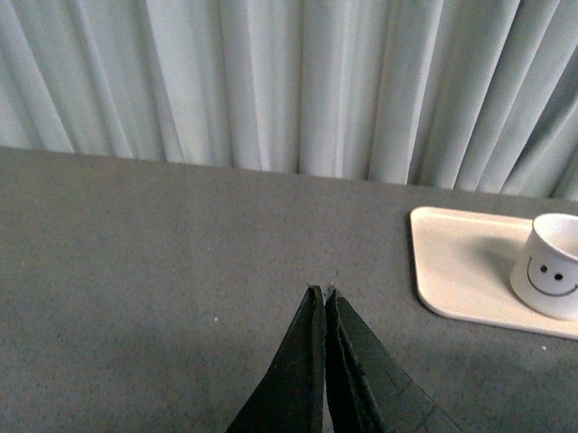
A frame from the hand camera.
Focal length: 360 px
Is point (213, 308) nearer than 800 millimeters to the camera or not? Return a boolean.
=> true
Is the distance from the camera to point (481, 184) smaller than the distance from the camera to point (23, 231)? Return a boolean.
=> false
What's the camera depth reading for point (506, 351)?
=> roughly 357 millimeters
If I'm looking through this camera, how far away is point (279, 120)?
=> roughly 659 millimeters
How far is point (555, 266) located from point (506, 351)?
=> roughly 101 millimeters
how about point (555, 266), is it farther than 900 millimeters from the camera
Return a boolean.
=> false
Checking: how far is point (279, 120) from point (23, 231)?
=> roughly 441 millimeters
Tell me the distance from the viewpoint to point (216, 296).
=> roughly 414 millimeters
